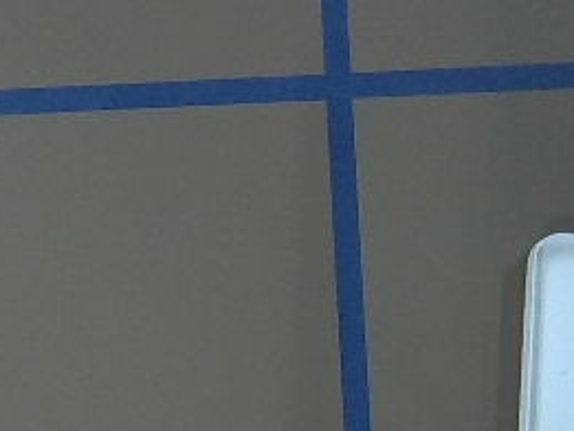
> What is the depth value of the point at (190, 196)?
38.8 centimeters.
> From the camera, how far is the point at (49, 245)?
38.0 centimeters.
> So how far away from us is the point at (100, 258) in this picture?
38.1 centimeters.
